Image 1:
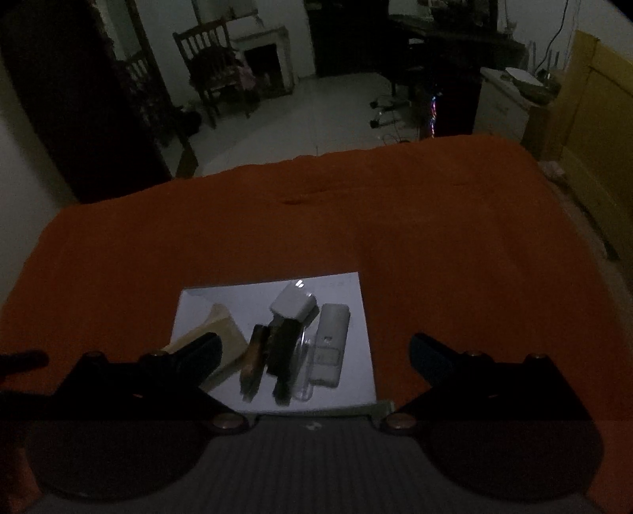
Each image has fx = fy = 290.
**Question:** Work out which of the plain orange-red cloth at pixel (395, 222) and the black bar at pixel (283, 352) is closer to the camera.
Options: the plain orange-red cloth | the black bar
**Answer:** the black bar

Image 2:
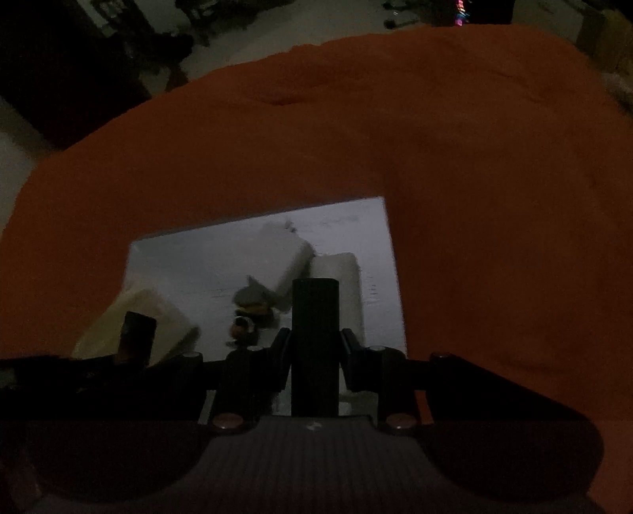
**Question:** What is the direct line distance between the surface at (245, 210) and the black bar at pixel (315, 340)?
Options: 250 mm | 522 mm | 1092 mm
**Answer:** 250 mm

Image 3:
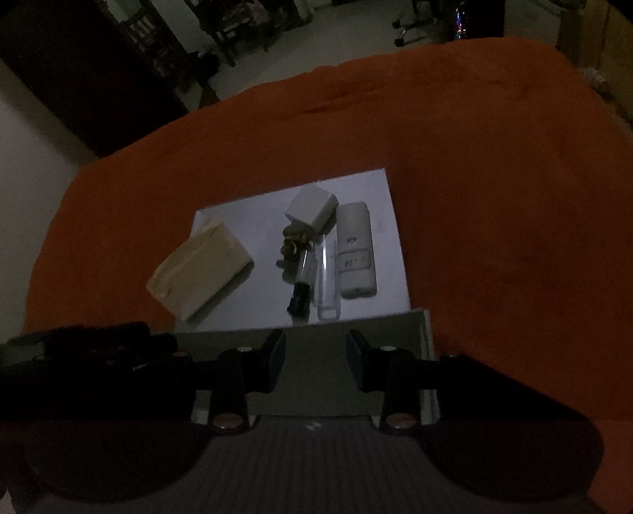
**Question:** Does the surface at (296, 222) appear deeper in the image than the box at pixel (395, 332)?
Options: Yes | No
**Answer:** Yes

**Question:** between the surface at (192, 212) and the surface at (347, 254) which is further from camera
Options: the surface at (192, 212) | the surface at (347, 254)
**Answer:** the surface at (192, 212)

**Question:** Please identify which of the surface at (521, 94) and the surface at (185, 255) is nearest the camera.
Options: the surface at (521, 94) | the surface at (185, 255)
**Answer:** the surface at (185, 255)

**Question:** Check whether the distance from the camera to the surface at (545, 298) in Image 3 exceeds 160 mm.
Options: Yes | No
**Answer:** Yes

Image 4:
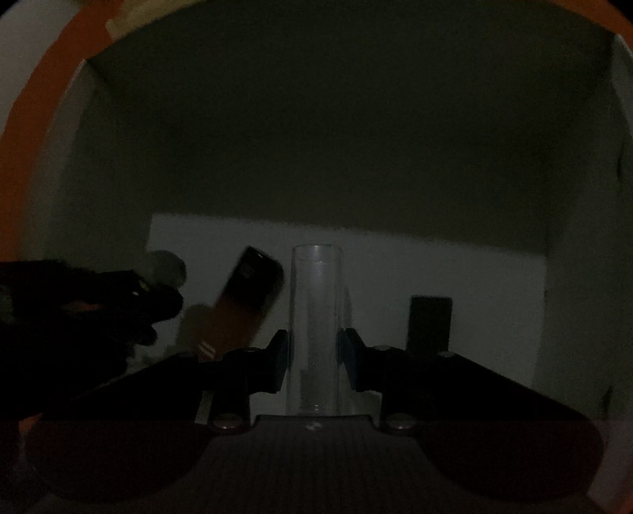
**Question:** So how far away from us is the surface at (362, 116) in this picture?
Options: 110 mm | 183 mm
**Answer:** 183 mm

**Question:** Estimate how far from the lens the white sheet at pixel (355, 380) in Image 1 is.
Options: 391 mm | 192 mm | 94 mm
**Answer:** 391 mm

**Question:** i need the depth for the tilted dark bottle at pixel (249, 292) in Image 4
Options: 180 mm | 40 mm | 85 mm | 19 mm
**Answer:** 180 mm

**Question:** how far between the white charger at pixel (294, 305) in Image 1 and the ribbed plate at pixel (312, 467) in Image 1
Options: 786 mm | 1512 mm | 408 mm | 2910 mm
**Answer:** 408 mm

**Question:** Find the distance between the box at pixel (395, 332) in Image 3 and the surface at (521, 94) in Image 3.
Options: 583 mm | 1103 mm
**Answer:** 583 mm

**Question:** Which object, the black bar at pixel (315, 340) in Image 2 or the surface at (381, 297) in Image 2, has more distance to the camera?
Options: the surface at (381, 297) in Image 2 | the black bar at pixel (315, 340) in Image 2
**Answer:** the surface at (381, 297) in Image 2

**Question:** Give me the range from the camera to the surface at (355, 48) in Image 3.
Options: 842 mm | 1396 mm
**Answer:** 1396 mm

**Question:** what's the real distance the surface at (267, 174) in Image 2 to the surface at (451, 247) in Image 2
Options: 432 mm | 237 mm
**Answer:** 237 mm

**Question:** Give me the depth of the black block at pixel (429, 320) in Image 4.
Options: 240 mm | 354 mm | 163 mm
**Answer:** 163 mm

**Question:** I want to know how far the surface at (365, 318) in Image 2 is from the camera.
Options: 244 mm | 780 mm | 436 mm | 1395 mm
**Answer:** 244 mm

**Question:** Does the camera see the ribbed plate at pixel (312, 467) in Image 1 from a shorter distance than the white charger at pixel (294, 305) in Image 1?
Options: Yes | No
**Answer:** Yes

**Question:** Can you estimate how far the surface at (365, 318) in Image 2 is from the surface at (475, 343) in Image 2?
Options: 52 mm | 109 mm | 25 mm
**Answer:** 109 mm

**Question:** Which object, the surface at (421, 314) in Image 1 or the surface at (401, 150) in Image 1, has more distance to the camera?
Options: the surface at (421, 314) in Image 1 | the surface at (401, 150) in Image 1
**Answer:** the surface at (401, 150) in Image 1

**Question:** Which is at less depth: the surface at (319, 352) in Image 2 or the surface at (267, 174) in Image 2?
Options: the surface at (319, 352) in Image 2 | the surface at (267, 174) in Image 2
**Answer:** the surface at (319, 352) in Image 2

